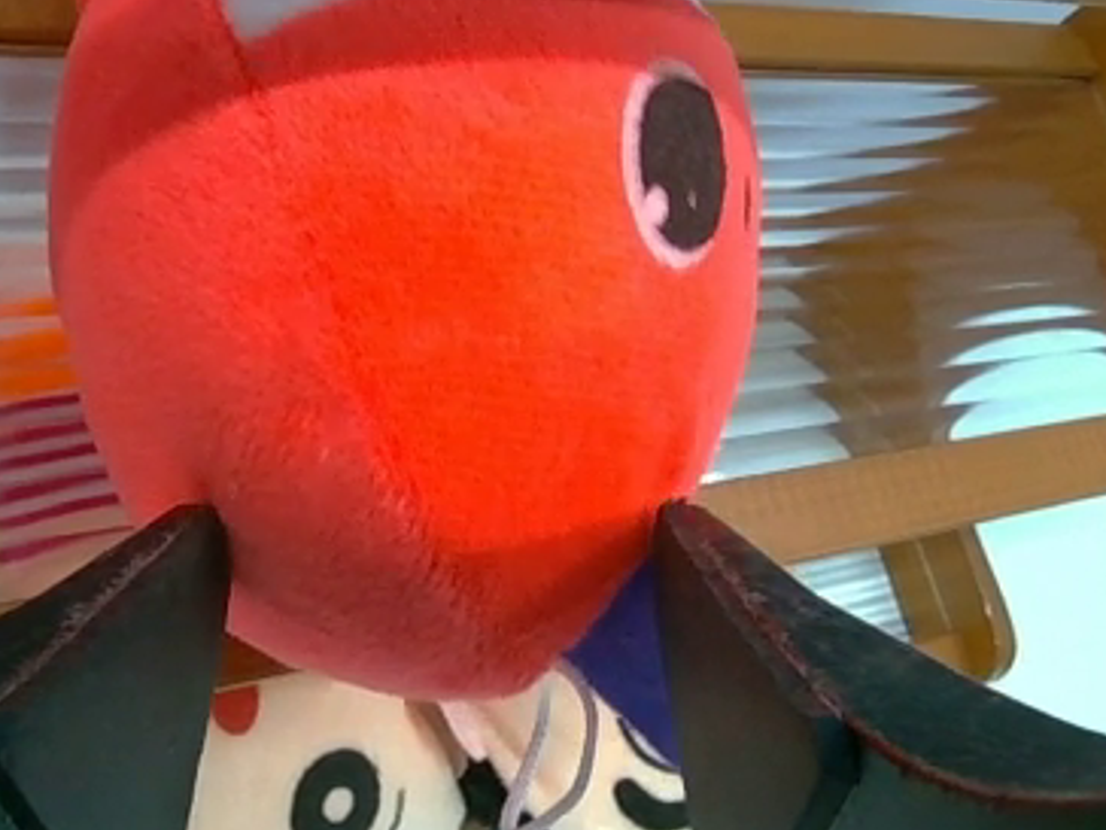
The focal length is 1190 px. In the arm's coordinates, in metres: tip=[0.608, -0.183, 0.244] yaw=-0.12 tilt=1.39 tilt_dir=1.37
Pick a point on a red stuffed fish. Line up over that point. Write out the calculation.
Red stuffed fish: pixel (405, 217)
Going straight down, the gripper lands at: (439, 523)
Offset right in the picture ≈ -0.018 m
Offset up in the picture ≈ 0.017 m
Picture right, in the arm's axes = (cos(yaw), sin(yaw)) = (cos(-0.12), sin(-0.12)) = (0.993, -0.120)
Picture up, in the arm's axes = (-sin(yaw), cos(yaw)) = (0.120, 0.993)
Move = offset right * picture right + offset up * picture up = -0.018 * (0.993, -0.120) + 0.017 * (0.120, 0.993) = (-0.016, 0.019) m
New position = tip + move = (0.608, -0.183) + (-0.016, 0.019) = (0.592, -0.164) m
Distance to move = sqrt((-0.016)^2 + 0.019^2) = 0.025 m
Lined up already (within 0.02 m)? 0.025 >= 0.02, so no
